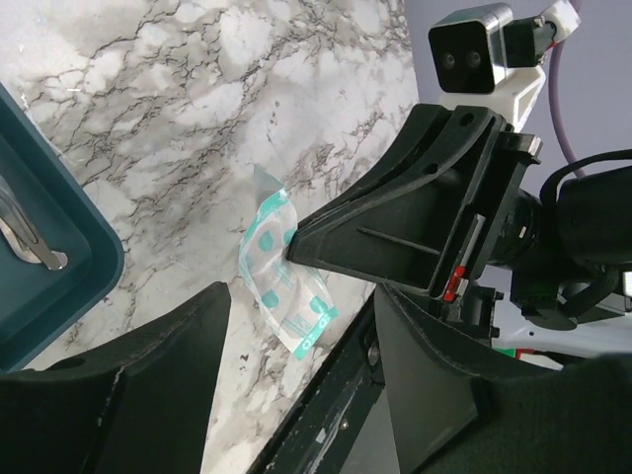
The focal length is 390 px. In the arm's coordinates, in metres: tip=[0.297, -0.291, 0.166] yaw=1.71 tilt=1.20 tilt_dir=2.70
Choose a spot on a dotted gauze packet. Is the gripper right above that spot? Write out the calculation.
Dotted gauze packet: at (290, 291)
Where the gripper would land: (249, 286)
Gap right in the picture ≈ 0.024 m
Gap up in the picture ≈ -0.004 m
Picture right, in the arm's axes = (cos(yaw), sin(yaw)) = (cos(1.71), sin(1.71)) = (-0.139, 0.990)
Picture up, in the arm's axes = (-sin(yaw), cos(yaw)) = (-0.990, -0.139)
Move = gap right · picture right + gap up · picture up = 0.024 · (-0.139, 0.990) + (-0.004) · (-0.990, -0.139) = (0.001, 0.024) m
Target = tip + move = (0.297, -0.291) + (0.001, 0.024) = (0.298, -0.267) m
Length of the move = √(0.001² + 0.024²) = 0.024 m
Lined up (within 0.02 m)? 0.024 ≥ 0.02, so no
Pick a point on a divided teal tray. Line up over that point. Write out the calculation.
Divided teal tray: at (42, 300)
Where the gripper would land: (249, 286)
Gap right in the picture ≈ -0.034 m
Gap up in the picture ≈ -0.011 m
Picture right, in the arm's axes = (cos(yaw), sin(yaw)) = (cos(1.71), sin(1.71)) = (-0.139, 0.990)
Picture up, in the arm's axes = (-sin(yaw), cos(yaw)) = (-0.990, -0.139)
Move = gap right · picture right + gap up · picture up = -0.034 · (-0.139, 0.990) + (-0.011) · (-0.990, -0.139) = (0.016, -0.032) m
Target = tip + move = (0.297, -0.291) + (0.016, -0.032) = (0.313, -0.323) m
Length of the move = √(0.016² + (-0.032)²) = 0.036 m
Lined up already (within 0.02 m)? 0.036 ≥ 0.02, so no
